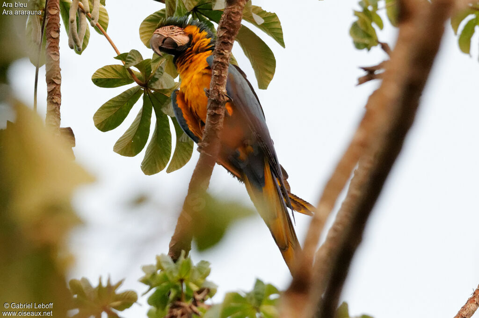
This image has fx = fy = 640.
[request] Find the real distance, not the image one, between the leaf cluster at (142, 120) and the green leaf at (158, 138). Report lengths in cm. Number only.
[reply] 7
[request] The macaw further away than the spot at pixel (94, 180)?
[reply] yes
[request] Could you estimate how far the leaf cluster at (142, 120) is from the camera, in cm? Number only.
[reply] 181
[request] Can you tell how far the green leaf at (158, 138) is from the camera, in cm? Number only.
[reply] 182
[request] What is the true 3D distance from the macaw at (236, 128) to the spot at pixel (210, 136), in cm? Number only.
[reply] 28
[request] Tell me if the spot at pixel (396, 106) is farther away than the spot at pixel (210, 136).
[reply] no
[request] What's the camera's distance to the spot at pixel (58, 157), in cm? Number only.
[reply] 84
